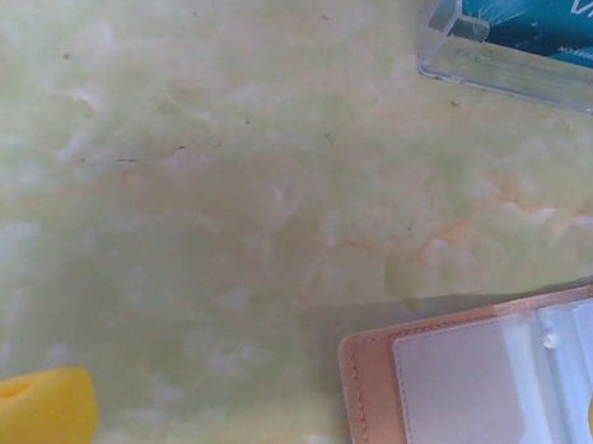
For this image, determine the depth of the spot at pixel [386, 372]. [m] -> The distance between the lens and the spot at pixel [386, 372] is 0.165 m.
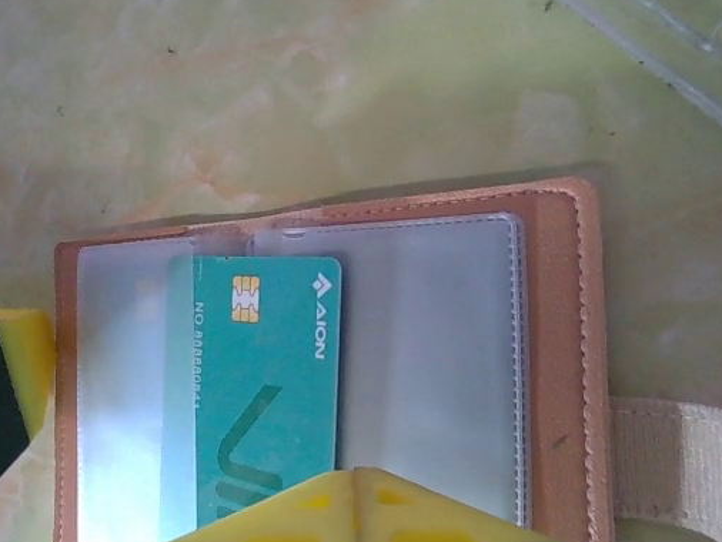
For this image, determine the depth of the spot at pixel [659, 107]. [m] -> The distance between the lens and the spot at pixel [659, 107] is 0.104 m.
